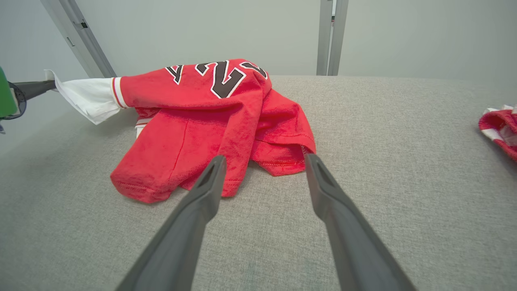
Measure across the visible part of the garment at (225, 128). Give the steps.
Actual span ≈ 21.3 cm
Edge pixels: (137, 137), (306, 120)
Span in pixels = sqrt((306 - 137)^2 + (137 - 120)^2) = 170 px
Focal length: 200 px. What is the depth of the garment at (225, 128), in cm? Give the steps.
Depth = focal length * actual span / span in pixels = 200 * 21.3 / 170 = 25.1 cm
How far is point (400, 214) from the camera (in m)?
0.18
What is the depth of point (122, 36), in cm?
82.5
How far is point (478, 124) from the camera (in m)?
0.25
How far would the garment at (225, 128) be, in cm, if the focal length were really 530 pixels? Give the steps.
Depth = focal length * actual span / span in pixels = 530 * 21.3 / 170 = 66.4 cm
